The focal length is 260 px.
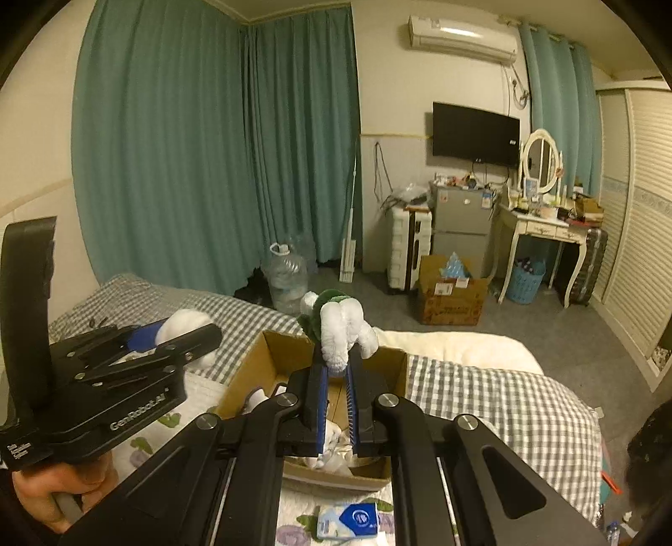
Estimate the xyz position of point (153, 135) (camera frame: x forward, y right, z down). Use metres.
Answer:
(0.936, -0.947, -0.757)

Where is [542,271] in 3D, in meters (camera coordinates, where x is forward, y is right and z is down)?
(1.550, 1.621, -0.081)

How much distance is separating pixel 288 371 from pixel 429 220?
143.9 centimetres

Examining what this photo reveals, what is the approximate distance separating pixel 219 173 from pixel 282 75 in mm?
1045

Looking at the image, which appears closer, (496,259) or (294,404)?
(294,404)

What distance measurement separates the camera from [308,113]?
5.777 feet

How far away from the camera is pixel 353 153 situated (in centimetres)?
190.8

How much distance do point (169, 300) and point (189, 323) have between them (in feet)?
2.068

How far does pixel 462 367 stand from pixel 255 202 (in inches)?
82.61

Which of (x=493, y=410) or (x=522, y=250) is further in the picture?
(x=522, y=250)

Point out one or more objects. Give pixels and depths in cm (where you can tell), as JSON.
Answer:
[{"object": "cardboard carton", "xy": [449, 294], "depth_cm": 142.1}, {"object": "water jug", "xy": [288, 276]}, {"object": "dressing table", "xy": [546, 234], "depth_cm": 135.2}]

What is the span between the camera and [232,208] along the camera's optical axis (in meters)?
1.784

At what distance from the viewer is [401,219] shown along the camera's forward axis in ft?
5.215

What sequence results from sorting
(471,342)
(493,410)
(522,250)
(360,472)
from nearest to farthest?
(360,472), (493,410), (471,342), (522,250)

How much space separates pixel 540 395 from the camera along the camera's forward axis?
314 mm

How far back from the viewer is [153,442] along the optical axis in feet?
0.925

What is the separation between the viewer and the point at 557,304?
1.586 metres

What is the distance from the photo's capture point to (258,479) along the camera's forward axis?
42 mm
